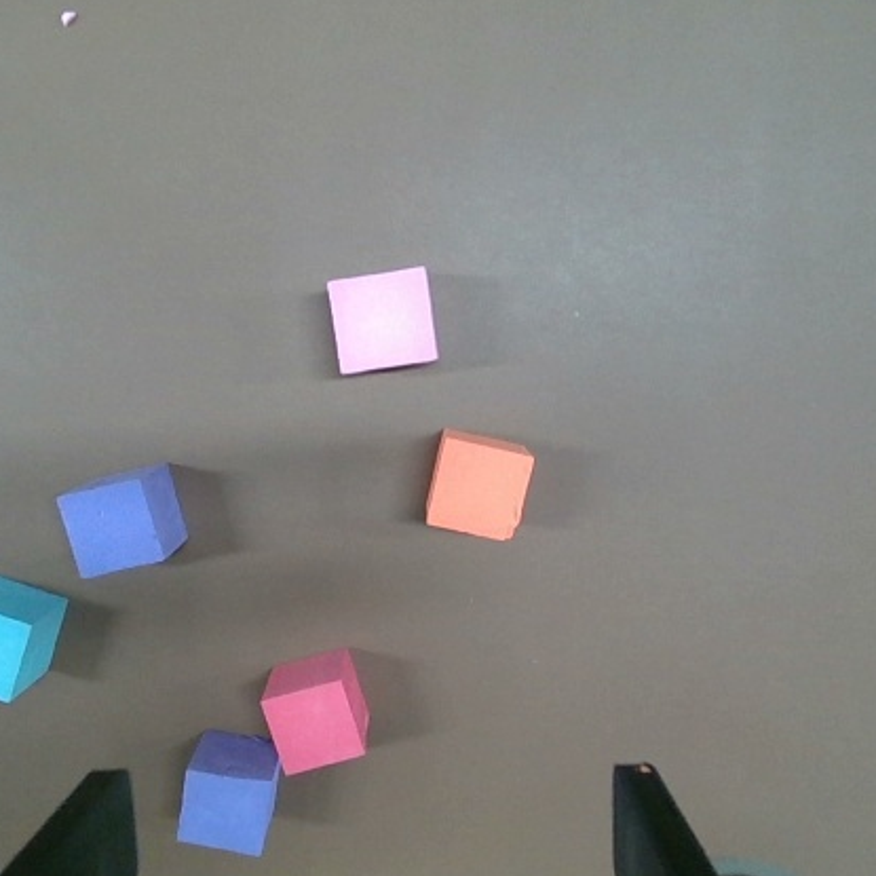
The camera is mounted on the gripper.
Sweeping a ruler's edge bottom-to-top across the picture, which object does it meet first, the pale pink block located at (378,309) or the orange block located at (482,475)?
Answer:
The orange block.
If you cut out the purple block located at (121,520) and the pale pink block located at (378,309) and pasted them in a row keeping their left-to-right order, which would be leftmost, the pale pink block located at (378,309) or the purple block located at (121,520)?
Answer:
The purple block.
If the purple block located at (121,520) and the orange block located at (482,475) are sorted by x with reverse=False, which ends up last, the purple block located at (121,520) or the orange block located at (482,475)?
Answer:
The orange block.
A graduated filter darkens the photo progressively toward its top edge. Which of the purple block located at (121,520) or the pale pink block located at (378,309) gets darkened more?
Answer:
The pale pink block.
